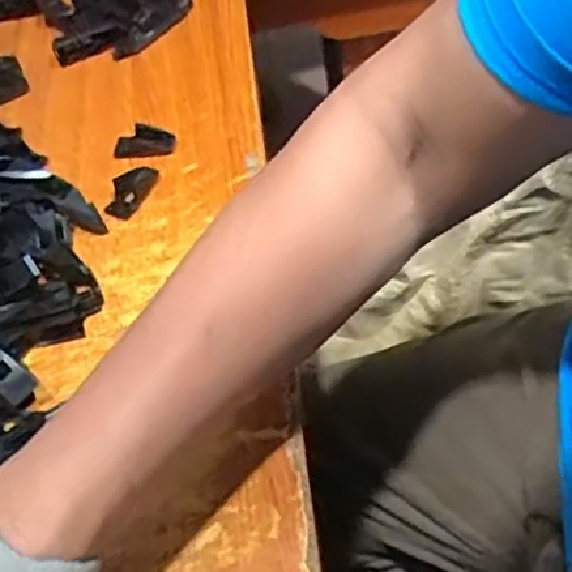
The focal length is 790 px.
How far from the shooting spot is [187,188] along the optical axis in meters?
0.51

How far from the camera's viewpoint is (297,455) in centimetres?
37.9

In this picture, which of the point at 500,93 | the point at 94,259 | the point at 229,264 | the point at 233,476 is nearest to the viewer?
the point at 500,93

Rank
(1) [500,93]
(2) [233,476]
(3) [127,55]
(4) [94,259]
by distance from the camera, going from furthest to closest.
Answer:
(3) [127,55] → (4) [94,259] → (2) [233,476] → (1) [500,93]

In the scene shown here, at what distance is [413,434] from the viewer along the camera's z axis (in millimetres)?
538

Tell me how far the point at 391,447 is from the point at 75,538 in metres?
0.30

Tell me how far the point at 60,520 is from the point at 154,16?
447 millimetres

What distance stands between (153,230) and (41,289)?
8.2 cm

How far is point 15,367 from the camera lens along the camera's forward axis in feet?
1.35

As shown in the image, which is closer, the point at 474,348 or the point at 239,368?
the point at 239,368

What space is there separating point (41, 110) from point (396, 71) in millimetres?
344

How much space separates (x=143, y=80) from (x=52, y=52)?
9.0cm

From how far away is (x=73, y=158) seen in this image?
21.77 inches

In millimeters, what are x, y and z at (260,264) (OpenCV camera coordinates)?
(-10, -9, 319)

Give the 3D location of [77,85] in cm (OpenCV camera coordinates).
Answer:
(-15.7, -15.1, 60.2)

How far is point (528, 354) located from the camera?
0.52 m

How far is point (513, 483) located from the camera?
485 millimetres

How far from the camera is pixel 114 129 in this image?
22.05 inches

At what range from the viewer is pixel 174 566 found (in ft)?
1.16

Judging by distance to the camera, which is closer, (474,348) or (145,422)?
(145,422)

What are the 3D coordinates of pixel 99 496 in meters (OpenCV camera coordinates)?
(-0.068, 0.077, 0.287)

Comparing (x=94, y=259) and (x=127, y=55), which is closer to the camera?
(x=94, y=259)

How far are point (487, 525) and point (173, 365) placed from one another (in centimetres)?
27.8
